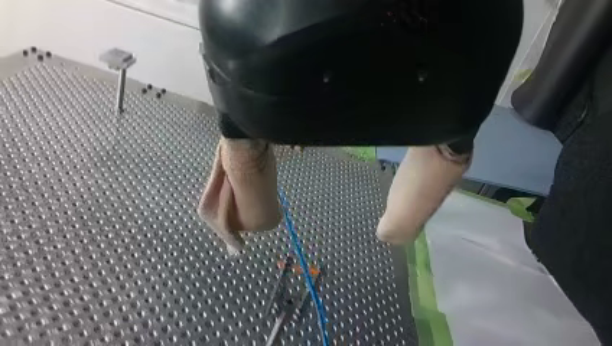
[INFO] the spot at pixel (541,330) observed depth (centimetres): 66
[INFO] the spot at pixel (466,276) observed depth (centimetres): 72
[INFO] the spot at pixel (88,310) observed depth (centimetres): 44
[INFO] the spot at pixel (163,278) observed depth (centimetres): 50
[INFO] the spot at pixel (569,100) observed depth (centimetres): 128
